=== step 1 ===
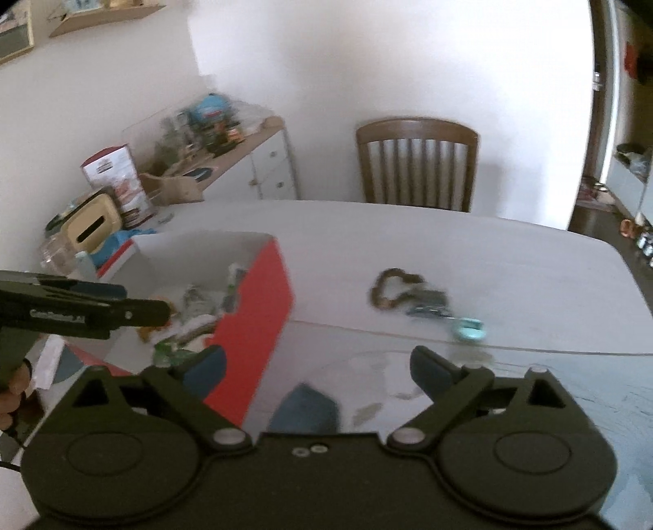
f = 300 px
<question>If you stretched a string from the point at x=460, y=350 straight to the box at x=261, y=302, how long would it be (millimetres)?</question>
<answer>Around 232mm, point to point.</answer>
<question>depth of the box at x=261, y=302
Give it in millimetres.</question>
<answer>Close to 331mm.</answer>
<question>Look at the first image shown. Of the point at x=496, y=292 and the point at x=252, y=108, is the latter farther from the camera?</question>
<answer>yep</answer>
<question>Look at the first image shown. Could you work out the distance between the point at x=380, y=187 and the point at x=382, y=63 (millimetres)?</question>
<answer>Close to 493mm.</answer>
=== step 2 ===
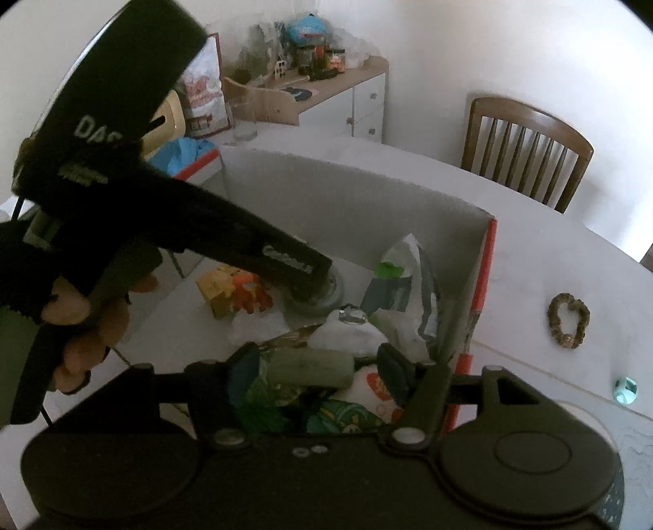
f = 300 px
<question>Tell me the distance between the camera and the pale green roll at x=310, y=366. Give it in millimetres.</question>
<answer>About 177mm.</answer>
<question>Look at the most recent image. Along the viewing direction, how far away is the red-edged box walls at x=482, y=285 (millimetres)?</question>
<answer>I'd estimate 161mm.</answer>
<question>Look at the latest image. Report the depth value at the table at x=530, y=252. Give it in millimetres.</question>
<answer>Depth: 319mm.</answer>
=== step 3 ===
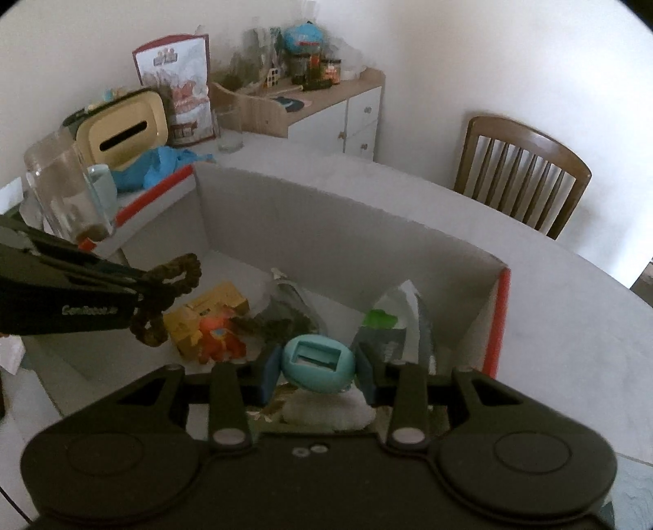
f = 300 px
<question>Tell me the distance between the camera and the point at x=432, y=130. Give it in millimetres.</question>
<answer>The depth is 936mm.</answer>
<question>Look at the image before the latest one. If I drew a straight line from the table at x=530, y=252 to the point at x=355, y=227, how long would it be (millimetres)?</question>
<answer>Around 239mm.</answer>
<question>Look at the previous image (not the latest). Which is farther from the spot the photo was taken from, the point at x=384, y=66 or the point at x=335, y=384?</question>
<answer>That's the point at x=384, y=66.</answer>
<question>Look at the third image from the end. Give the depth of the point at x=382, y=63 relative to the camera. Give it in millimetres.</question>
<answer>It's 878mm away.</answer>
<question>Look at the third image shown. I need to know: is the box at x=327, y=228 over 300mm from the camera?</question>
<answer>nope</answer>
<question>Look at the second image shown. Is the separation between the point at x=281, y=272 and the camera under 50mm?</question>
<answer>nope</answer>
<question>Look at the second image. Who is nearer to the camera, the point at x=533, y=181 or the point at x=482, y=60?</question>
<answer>Looks like the point at x=482, y=60.</answer>
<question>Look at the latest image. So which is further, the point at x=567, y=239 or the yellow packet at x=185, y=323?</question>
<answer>The point at x=567, y=239 is deeper.</answer>
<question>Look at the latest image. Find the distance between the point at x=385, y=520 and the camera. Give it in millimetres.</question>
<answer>It's about 35mm away.</answer>
